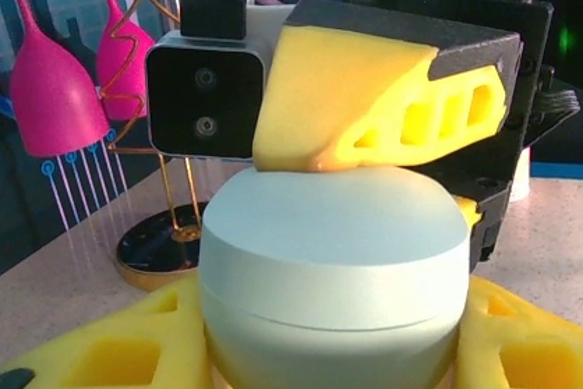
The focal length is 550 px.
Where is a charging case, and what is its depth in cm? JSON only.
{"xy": [332, 278], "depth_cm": 6.4}
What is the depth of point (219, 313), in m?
0.07
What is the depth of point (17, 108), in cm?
51.8
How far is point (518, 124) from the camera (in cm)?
15.3
